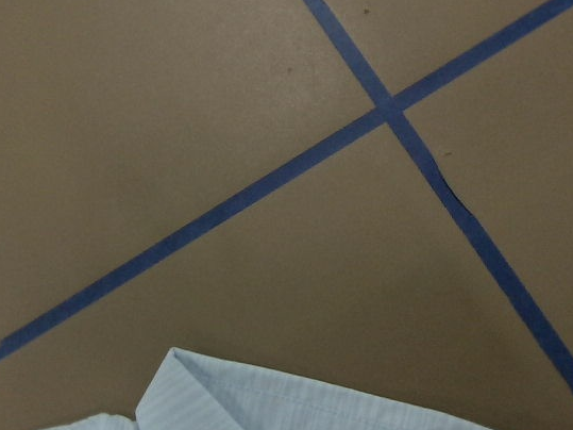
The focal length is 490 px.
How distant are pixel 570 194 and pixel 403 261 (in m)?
0.087

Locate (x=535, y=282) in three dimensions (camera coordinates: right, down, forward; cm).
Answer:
(12.0, 3.3, 23.8)

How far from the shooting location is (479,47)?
0.874ft

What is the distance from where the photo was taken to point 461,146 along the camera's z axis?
0.257m

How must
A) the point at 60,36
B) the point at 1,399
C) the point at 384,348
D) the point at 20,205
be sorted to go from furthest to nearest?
the point at 60,36
the point at 20,205
the point at 1,399
the point at 384,348

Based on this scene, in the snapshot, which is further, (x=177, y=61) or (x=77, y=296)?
(x=177, y=61)

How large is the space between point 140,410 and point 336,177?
6.25 inches

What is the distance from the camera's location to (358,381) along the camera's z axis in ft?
0.791

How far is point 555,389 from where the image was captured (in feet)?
0.747

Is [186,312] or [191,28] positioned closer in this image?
[186,312]

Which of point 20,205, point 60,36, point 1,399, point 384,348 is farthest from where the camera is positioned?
point 60,36

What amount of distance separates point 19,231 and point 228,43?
165 mm

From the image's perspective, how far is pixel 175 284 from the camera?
0.264 m

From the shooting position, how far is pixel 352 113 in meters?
0.270

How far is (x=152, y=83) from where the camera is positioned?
0.292 metres

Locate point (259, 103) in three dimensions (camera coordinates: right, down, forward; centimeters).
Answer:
(-1.5, -6.3, 27.9)

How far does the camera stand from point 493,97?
0.260 meters

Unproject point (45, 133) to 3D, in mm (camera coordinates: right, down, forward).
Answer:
(-147, -50, 298)

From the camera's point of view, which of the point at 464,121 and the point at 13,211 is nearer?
the point at 464,121

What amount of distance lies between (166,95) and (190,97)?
0.015 meters

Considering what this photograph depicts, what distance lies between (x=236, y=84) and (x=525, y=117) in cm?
15.6

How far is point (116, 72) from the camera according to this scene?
0.298 m

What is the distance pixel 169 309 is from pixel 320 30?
17.8 cm
